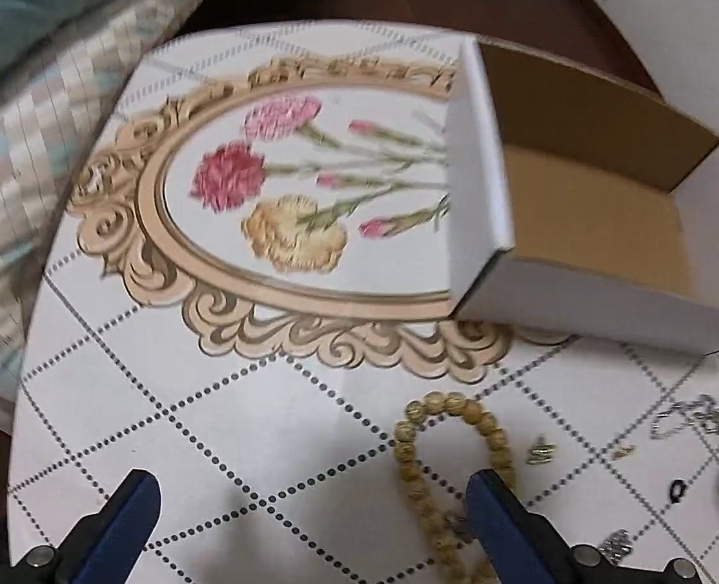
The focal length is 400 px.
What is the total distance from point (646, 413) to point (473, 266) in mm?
140

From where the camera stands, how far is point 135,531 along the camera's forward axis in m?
0.08

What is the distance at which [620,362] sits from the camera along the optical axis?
18.0 cm

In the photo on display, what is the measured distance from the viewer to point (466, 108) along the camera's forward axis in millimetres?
161

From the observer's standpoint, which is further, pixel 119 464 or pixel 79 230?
pixel 79 230

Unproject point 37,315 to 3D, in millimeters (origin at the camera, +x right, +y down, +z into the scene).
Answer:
(-187, 6, 176)

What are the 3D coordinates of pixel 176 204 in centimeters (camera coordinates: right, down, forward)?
(-10.0, -5.2, 20.3)

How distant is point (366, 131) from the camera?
0.738 feet

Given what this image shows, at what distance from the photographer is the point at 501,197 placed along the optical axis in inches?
4.92

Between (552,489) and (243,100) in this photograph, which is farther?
(243,100)

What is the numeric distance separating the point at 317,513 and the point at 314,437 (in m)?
0.03

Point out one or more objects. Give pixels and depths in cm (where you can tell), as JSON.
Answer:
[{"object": "wooden bead bracelet", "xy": [420, 486]}, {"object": "silver chain", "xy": [688, 419]}, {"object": "tiny dark ring", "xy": [678, 491]}, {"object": "open cardboard box", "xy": [597, 212], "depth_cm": 21.2}, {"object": "sparkly clasp", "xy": [617, 544], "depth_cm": 14.4}, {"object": "little gold earring", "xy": [539, 452], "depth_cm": 16.2}]

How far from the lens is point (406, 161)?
0.712 ft

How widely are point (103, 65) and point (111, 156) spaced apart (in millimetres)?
137

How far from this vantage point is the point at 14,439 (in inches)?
5.83

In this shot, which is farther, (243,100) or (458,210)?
(243,100)

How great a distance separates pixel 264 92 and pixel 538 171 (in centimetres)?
18.0

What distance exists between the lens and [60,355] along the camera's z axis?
0.17m
